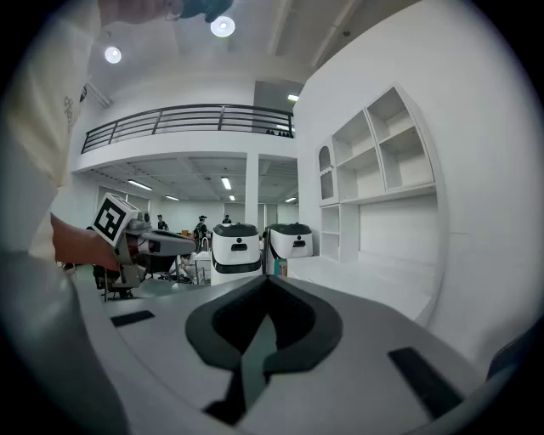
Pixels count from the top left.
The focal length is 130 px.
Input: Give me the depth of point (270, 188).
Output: Roughly 17.0 ft
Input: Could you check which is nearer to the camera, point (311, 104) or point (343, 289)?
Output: Point (343, 289)
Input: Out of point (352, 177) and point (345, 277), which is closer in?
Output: Point (345, 277)
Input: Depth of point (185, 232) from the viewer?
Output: Roughly 18.0 ft
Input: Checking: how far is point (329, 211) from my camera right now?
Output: Roughly 4.2 ft
